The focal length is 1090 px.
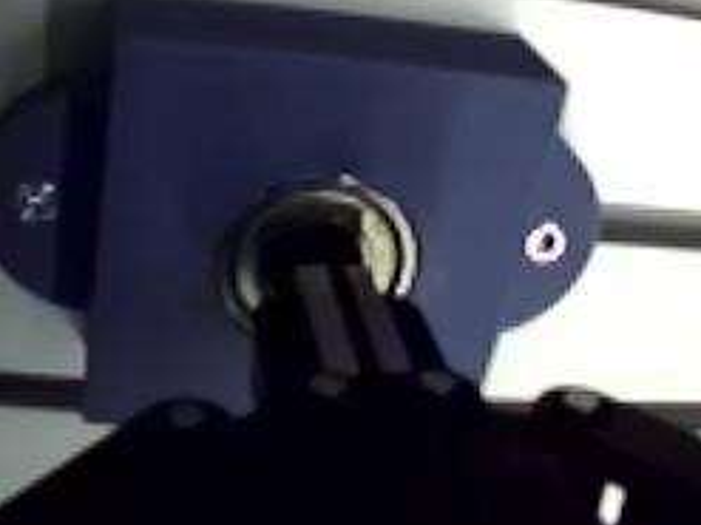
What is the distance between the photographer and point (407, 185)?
0.184 m

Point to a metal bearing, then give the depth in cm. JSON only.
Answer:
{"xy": [367, 219], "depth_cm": 18.3}

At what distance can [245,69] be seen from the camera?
16.9 centimetres

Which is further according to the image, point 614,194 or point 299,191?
point 614,194

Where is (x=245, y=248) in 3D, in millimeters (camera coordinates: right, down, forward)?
(-18, -2, 181)

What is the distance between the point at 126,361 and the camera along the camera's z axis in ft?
0.623

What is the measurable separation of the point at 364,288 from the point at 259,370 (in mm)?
21

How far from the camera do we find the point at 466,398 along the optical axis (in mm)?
140

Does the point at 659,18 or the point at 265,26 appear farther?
the point at 659,18

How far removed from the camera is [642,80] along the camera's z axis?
0.684 ft

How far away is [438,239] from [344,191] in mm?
20

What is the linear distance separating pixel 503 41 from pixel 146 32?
2.54 inches

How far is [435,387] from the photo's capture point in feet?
0.464

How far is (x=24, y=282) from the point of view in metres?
0.190

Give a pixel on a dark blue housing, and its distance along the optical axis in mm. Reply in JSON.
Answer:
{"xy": [191, 129], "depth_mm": 172}

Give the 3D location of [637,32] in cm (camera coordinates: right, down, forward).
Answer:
(5.6, -4.3, 20.3)

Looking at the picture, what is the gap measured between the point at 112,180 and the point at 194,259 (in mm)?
20

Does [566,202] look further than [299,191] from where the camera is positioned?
Yes

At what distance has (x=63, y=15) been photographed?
0.592ft
